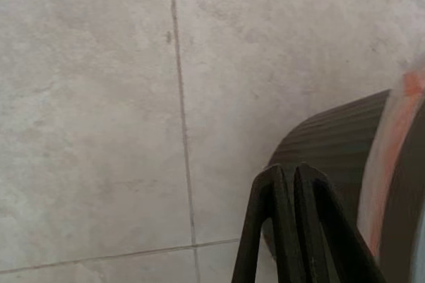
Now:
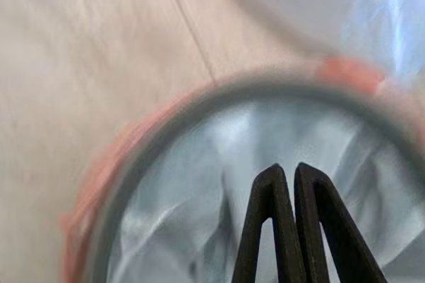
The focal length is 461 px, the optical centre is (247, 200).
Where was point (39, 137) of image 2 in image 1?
out of view
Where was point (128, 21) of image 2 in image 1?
out of view
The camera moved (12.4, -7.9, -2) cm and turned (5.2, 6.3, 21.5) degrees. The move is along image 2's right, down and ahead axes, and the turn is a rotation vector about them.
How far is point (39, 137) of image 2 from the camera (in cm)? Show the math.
Same point in image 1: out of view, so can't triangulate
Depth: about 48.9 cm
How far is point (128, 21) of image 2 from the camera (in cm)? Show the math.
Same point in image 1: out of view, so can't triangulate
Depth: about 54.7 cm
